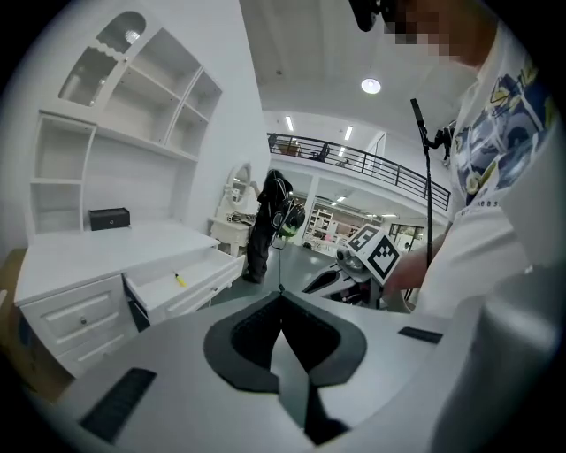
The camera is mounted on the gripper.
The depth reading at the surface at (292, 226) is 1.46 metres.
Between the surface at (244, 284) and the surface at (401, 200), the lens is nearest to the surface at (244, 284).
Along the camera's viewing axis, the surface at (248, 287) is 1.65 metres out.
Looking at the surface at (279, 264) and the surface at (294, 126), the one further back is the surface at (294, 126).
